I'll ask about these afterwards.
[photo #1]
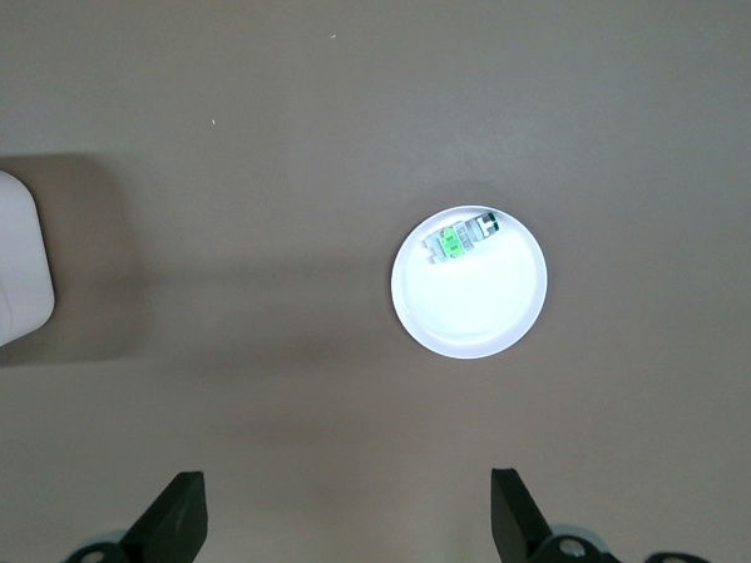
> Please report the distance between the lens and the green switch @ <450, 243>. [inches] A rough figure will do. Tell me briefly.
Close to 22 inches.
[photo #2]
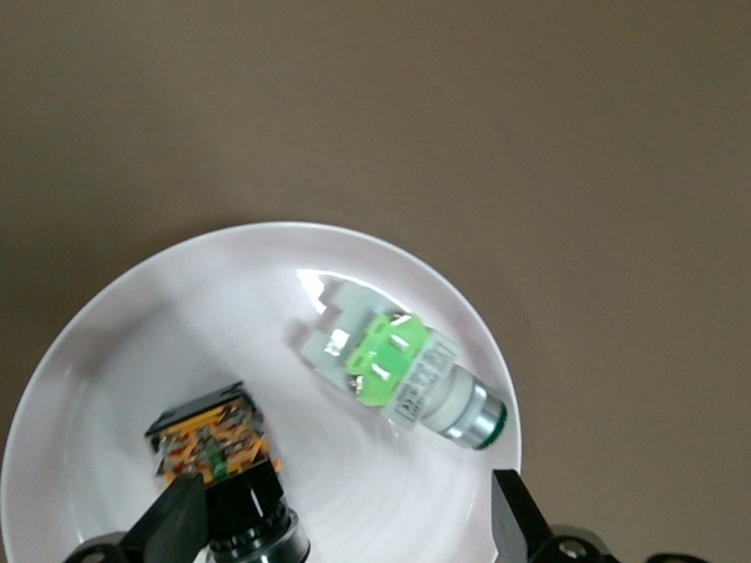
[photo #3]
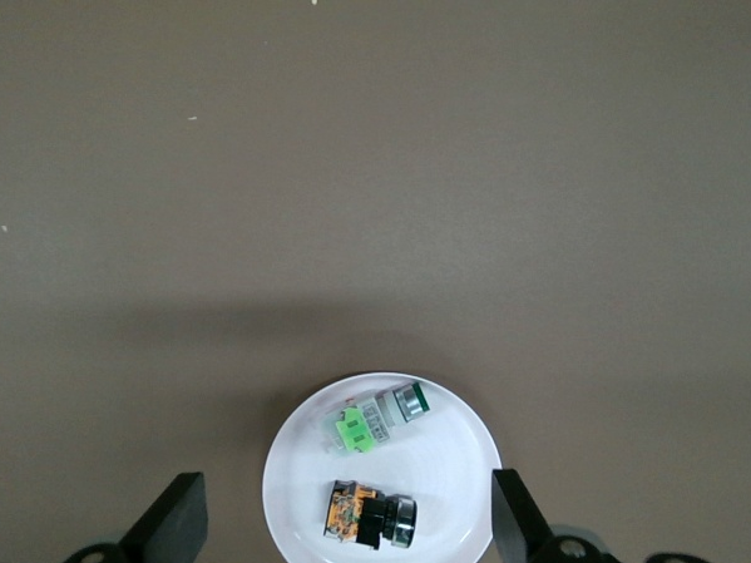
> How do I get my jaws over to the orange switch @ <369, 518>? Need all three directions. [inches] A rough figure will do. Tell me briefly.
0 inches to the right, 5 inches down and 7 inches forward.
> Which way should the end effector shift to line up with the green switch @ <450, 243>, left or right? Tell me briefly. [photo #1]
My answer: right.
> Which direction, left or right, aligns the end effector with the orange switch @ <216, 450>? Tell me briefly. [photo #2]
The orange switch @ <216, 450>? left.
